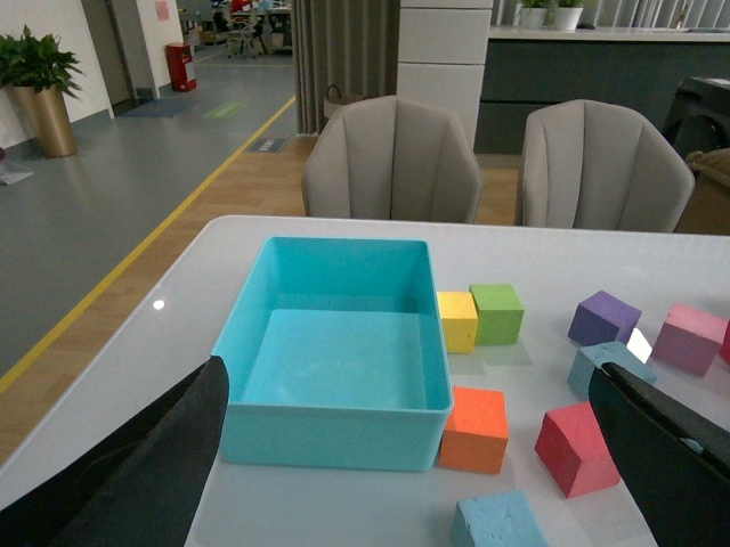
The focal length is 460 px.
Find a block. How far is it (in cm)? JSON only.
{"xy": [572, 447], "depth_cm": 41.1}
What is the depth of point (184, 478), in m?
0.08
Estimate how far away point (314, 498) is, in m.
0.43
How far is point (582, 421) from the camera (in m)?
0.43
